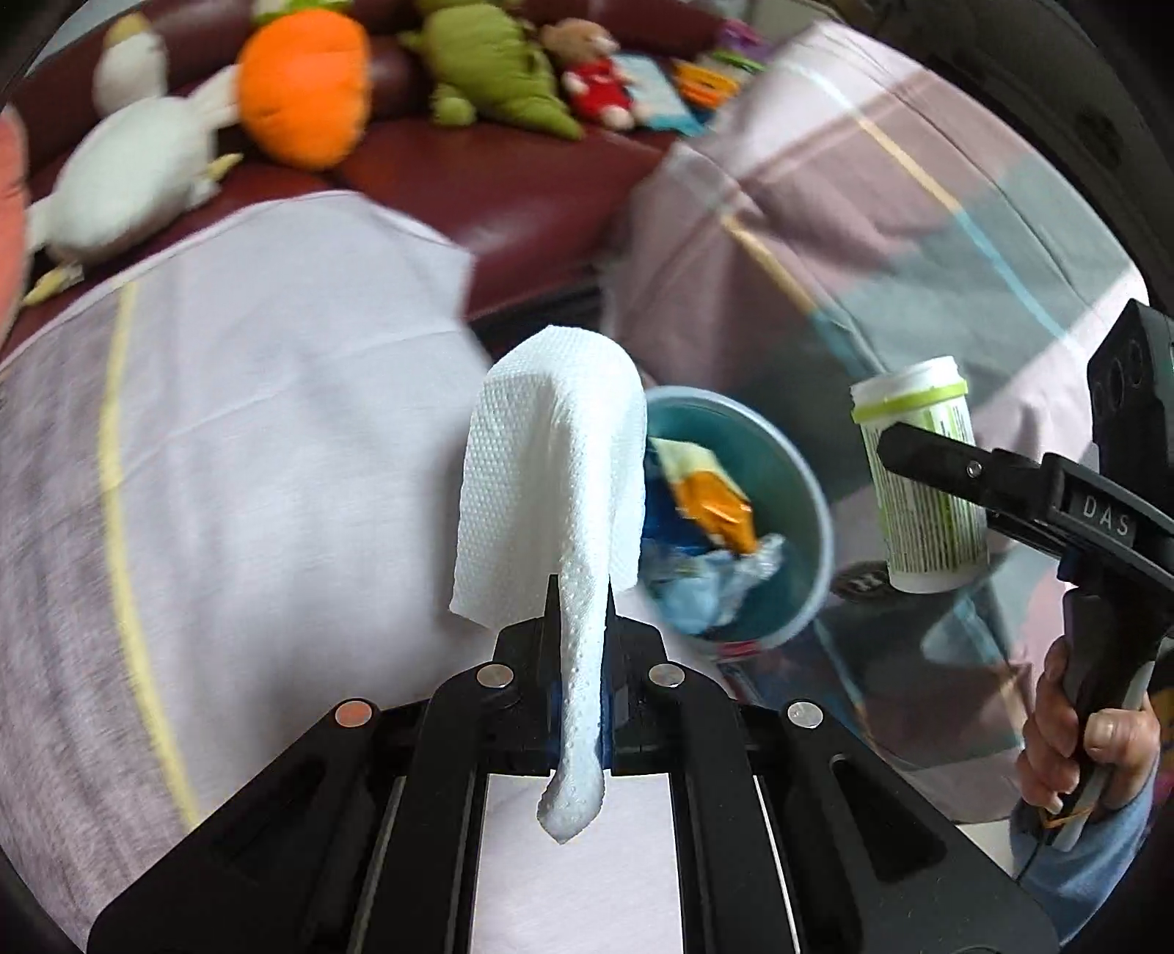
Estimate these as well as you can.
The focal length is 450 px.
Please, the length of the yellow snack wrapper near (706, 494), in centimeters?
13.7 cm
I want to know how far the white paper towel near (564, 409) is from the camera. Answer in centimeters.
13.1 cm
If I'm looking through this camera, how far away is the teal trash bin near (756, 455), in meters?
0.408 m
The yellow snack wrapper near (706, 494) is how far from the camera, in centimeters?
38.0 cm
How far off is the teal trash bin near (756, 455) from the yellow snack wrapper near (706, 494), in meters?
0.074 m
